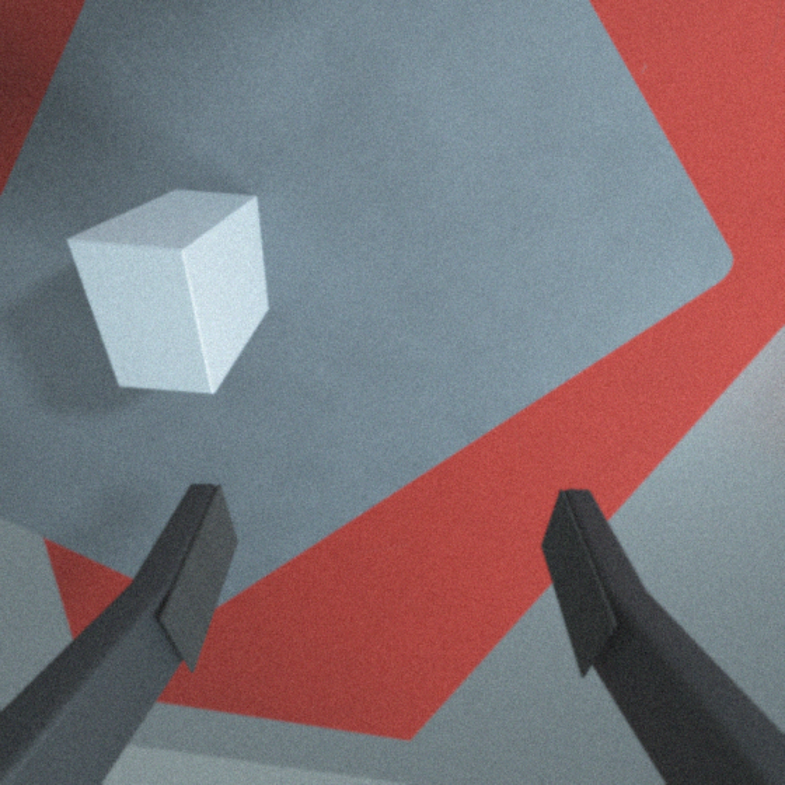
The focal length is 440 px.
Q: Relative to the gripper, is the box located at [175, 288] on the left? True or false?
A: true
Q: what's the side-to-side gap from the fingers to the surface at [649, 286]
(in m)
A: 0.153 meters right
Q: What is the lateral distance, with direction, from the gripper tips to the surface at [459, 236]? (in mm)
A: 37 millimeters right
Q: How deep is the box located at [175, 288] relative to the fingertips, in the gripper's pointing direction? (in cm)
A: 9.5 centimeters
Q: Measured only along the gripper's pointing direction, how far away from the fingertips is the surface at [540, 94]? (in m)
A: 0.185 meters
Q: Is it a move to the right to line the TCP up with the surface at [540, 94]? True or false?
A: true
